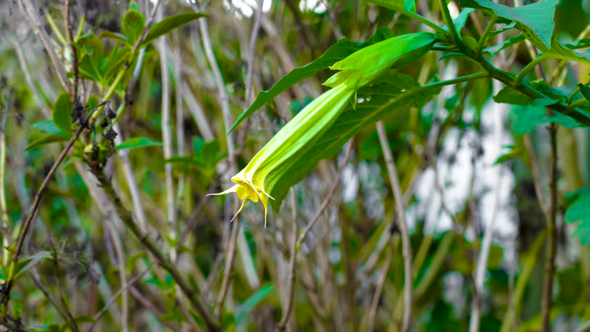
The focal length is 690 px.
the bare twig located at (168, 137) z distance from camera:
868 millimeters.
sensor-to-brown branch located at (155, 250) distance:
632 millimeters.
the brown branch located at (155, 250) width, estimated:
8 millimeters.
